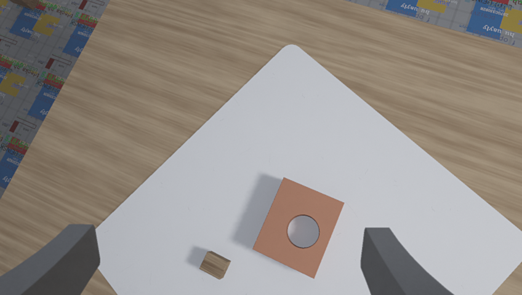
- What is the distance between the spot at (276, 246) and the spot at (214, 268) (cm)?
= 8.4
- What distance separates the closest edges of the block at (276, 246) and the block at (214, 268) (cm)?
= 3.7
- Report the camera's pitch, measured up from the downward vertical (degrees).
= 16
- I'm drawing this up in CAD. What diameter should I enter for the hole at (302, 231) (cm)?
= 4.1
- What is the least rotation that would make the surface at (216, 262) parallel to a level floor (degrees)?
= 0
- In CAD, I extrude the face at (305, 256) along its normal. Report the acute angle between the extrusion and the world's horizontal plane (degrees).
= 90
